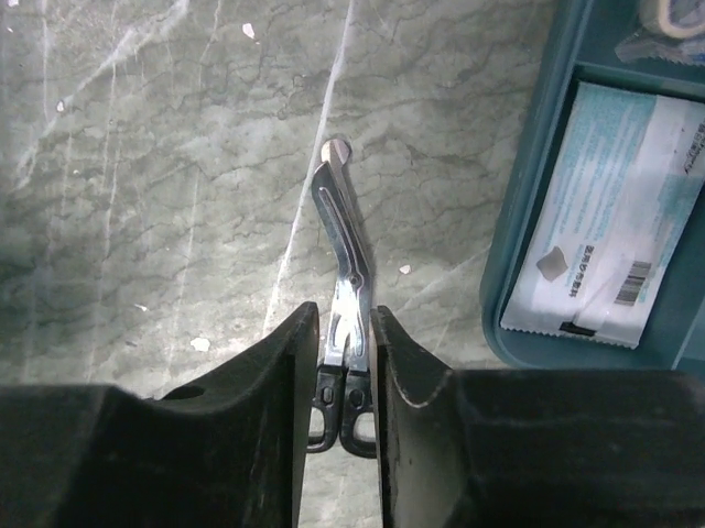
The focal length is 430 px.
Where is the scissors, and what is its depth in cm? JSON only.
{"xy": [344, 391], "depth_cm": 19.7}
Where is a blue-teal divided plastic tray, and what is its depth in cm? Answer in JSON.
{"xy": [684, 343], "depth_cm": 16.1}
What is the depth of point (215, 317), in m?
0.190
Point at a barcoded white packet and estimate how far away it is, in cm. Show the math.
Location: (628, 176)
Edges: (574, 336), (654, 96)
Apparent size = sqrt((654 - 574)^2 + (336 - 96)^2) = 253 px
True size: about 9.7 cm
Distance from the camera = focal length * true size / apparent size = 430 * 9.7 / 253 = 16.5 cm
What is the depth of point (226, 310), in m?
0.189
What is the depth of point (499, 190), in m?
0.171
